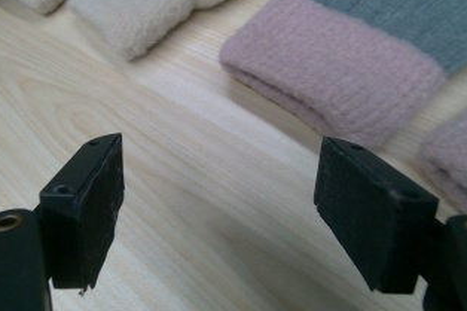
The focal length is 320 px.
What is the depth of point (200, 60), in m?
0.17
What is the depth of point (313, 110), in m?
0.13
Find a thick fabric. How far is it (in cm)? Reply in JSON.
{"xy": [378, 21], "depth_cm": 14.0}
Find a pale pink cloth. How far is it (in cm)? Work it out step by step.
Pixel: (350, 76)
Endpoints: (255, 17), (409, 117)
Apparent size = √((409 − 255)² + (117 − 17)²) = 184 px
Physical size ≈ 7.9 cm
Distance from the camera = focal length × physical size / apparent size = 320 × 7.9 / 184 = 13.7 cm
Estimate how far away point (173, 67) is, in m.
0.17
